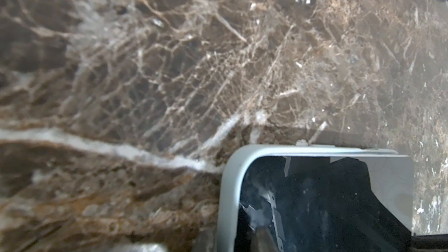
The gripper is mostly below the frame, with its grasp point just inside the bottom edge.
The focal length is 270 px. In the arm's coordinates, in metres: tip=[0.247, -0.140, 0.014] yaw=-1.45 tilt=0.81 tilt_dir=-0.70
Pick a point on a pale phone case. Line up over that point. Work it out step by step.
Pale phone case: pixel (227, 185)
Spot straight below the gripper: (230, 246)
Gap right in the picture ≈ 0.000 m
Gap up in the picture ≈ 0.019 m
Picture right, in the arm's axes = (cos(yaw), sin(yaw)) = (cos(-1.45), sin(-1.45)) = (0.121, -0.993)
Picture up, in the arm's axes = (-sin(yaw), cos(yaw)) = (0.993, 0.121)
Move = gap right × picture right + gap up × picture up = 0.000 × (0.121, -0.993) + 0.019 × (0.993, 0.121) = (0.019, 0.002) m
Goal = tip + move = (0.247, -0.140) + (0.019, 0.002) = (0.266, -0.138) m
Distance to move = √(0.019² + 0.002²) = 0.019 m
Lined up already (within 0.02 m)? 0.019 < 0.02, so yes
